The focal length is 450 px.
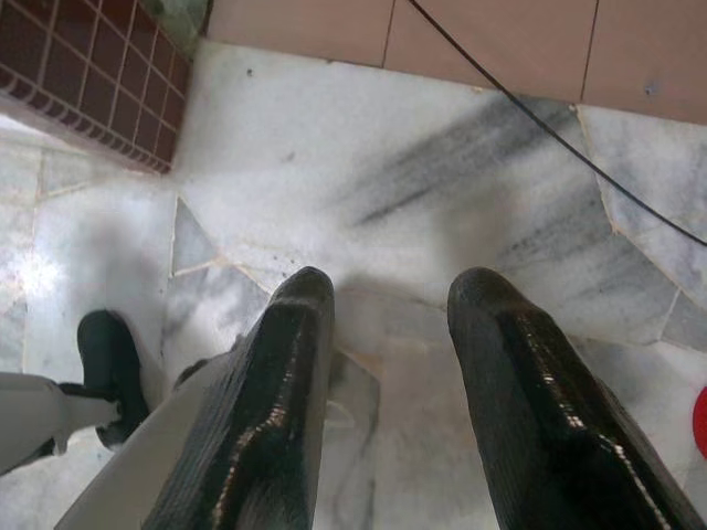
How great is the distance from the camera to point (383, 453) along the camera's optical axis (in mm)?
634

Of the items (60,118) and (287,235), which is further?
(287,235)

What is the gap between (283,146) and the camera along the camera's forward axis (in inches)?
25.70

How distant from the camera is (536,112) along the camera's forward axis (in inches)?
25.74

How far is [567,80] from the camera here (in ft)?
2.186

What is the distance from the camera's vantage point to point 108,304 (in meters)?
0.647

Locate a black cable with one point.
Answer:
(549,130)

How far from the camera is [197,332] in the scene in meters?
0.643

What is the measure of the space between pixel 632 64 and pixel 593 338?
16.41 inches

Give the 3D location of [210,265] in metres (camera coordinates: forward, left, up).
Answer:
(0.646, 0.209, -0.008)

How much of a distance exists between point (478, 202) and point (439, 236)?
0.076 m

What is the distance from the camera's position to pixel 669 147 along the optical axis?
0.650 meters

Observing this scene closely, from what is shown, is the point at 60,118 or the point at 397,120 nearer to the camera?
the point at 60,118

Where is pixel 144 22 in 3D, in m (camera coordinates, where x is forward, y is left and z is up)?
(0.518, 0.247, 0.278)

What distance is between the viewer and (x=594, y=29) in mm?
674

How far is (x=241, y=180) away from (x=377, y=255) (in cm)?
22.7
